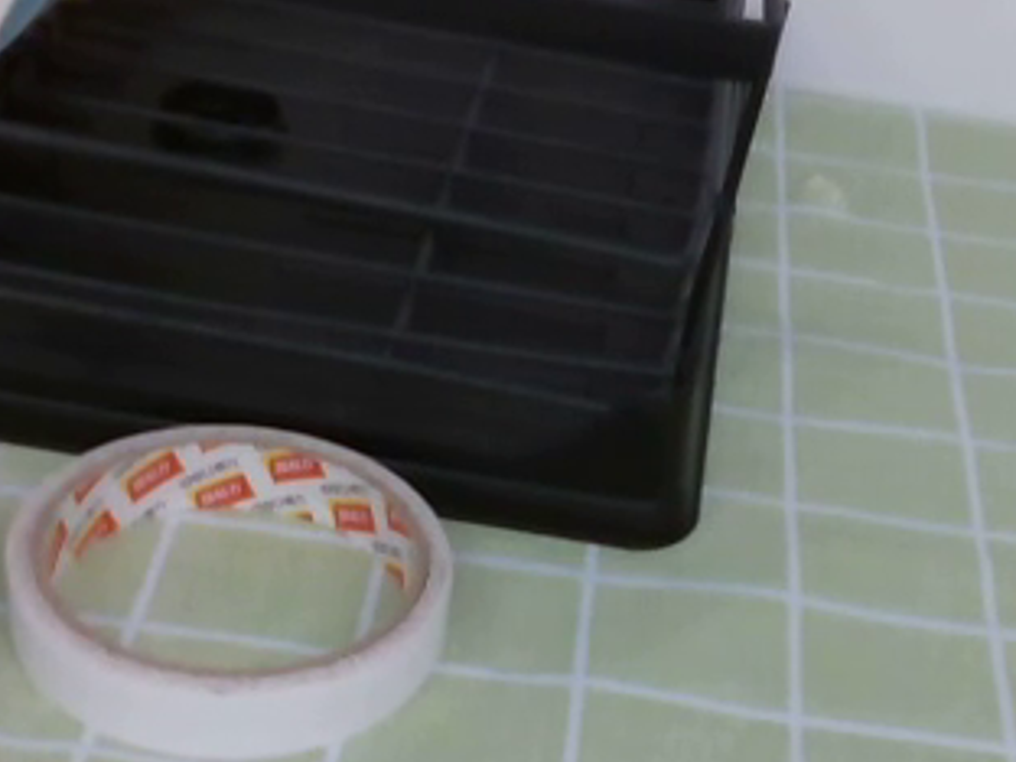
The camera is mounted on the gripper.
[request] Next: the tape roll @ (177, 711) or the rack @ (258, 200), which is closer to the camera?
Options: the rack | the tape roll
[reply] the tape roll
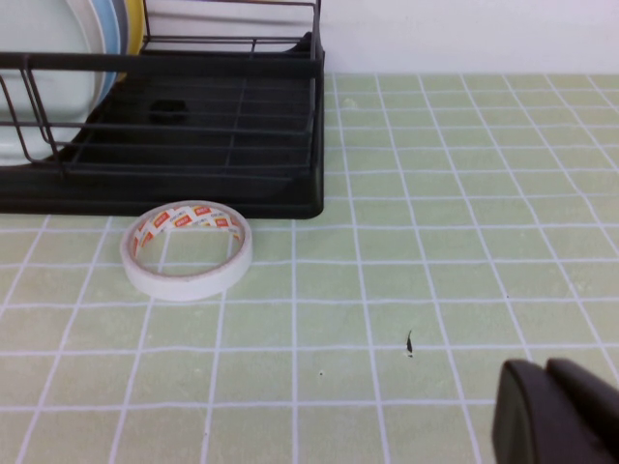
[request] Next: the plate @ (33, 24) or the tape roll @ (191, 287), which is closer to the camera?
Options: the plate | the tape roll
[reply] the tape roll
